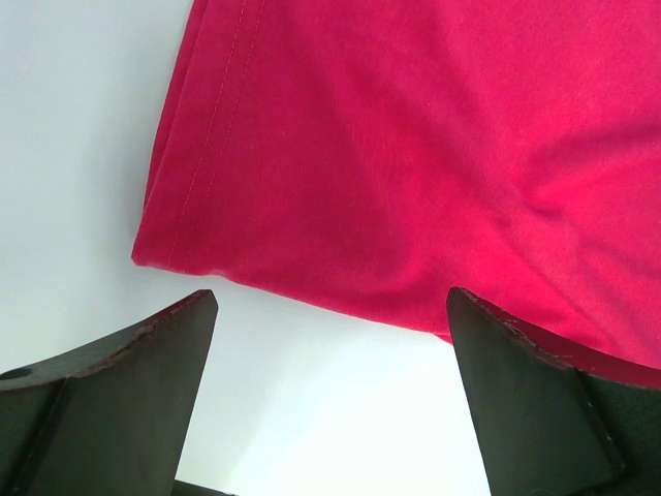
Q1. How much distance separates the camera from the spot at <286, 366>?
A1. 7.6 inches.

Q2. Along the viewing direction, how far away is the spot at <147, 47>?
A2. 6.3 inches.

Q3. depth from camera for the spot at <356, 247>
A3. 7.0 inches.

